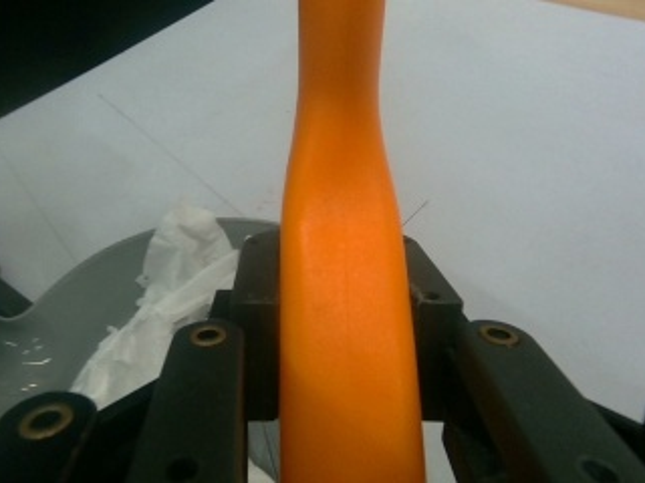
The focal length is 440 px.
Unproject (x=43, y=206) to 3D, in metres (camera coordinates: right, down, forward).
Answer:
(-0.192, -0.024, 0.285)

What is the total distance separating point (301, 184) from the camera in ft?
0.290

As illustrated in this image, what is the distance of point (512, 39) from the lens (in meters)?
0.330

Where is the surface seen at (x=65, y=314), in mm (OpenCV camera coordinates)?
(-128, 37, 207)

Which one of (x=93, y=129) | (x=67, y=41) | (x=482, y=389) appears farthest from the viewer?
(x=67, y=41)

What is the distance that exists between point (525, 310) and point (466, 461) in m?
0.148

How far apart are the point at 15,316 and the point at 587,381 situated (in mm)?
254

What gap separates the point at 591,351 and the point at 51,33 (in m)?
0.482

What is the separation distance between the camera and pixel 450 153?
0.878ft

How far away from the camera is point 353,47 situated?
3.59 inches

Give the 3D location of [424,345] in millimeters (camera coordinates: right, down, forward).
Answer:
(18, 19, 80)

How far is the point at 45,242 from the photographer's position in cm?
26.5

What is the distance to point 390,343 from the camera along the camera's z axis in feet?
0.241

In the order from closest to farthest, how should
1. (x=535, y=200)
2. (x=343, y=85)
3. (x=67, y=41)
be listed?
1. (x=343, y=85)
2. (x=535, y=200)
3. (x=67, y=41)

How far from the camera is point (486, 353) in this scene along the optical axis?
7.0 centimetres

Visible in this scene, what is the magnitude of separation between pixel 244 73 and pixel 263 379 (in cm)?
32.0

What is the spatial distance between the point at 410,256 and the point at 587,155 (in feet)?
0.690

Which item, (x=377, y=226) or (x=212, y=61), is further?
(x=212, y=61)

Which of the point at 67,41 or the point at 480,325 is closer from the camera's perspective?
the point at 480,325

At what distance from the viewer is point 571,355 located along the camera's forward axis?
7.45 inches

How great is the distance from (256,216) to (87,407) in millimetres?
203

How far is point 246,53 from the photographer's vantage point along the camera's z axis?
366 millimetres

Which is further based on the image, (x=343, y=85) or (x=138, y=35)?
(x=138, y=35)
